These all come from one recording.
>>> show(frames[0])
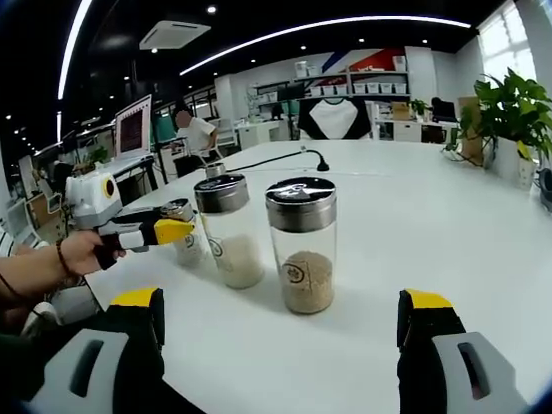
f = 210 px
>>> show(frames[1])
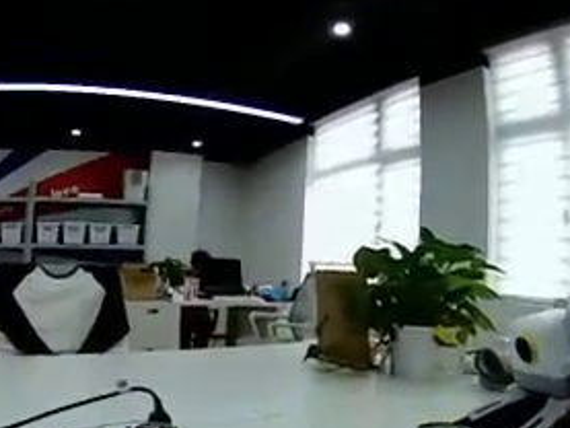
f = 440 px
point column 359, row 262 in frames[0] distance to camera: 24 centimetres
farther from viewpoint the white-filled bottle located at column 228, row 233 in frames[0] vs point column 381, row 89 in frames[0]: Point column 381, row 89 in frames[0]
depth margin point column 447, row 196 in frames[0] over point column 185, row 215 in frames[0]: 10 centimetres
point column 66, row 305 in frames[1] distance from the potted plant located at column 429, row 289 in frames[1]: 107 centimetres
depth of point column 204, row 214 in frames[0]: 19 centimetres
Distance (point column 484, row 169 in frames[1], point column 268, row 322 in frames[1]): 182 centimetres
